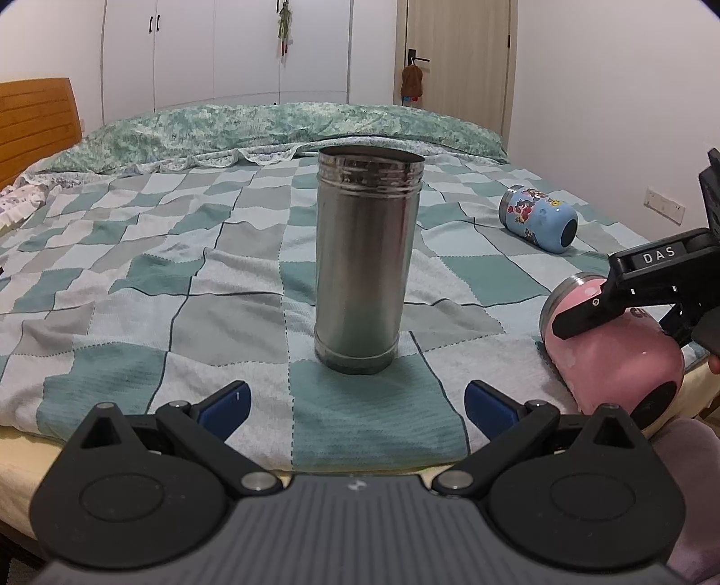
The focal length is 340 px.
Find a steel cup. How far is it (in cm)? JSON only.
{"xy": [367, 261], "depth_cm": 18.7}
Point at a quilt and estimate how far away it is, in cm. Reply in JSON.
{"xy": [270, 124], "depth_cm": 93.7}
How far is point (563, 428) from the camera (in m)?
0.081
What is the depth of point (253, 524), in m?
0.048
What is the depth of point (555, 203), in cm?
41.5
